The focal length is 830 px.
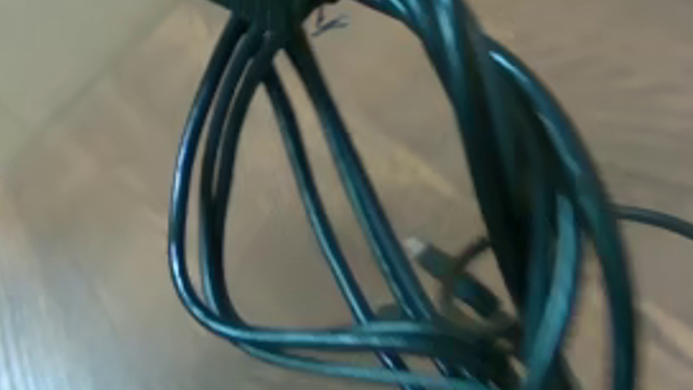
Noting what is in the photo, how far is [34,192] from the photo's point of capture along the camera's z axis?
2.801ft

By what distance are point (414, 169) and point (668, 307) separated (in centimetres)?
20.4

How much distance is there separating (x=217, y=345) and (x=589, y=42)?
12.71 inches

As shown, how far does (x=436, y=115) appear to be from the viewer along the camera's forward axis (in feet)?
1.962

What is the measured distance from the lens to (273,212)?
2.039ft

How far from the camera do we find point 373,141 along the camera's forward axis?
61.6 cm

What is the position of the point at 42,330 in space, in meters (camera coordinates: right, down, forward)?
(-0.260, 0.115, 0.685)

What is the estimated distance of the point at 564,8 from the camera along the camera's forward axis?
60.3 centimetres

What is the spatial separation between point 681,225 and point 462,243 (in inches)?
4.82

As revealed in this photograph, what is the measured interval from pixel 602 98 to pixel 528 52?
3.19 inches

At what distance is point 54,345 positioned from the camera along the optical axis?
25.88 inches

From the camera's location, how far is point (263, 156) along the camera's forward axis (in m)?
0.677

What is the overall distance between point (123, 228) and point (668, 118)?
1.472 ft

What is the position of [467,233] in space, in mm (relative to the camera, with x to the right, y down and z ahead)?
(72, 23, 513)

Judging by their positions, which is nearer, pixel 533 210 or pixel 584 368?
pixel 533 210

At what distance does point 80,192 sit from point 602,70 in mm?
502

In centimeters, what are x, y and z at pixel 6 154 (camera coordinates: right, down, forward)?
(-40.4, -4.8, 94.5)

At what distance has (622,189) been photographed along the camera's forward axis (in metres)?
0.478

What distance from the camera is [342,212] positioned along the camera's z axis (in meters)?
0.586
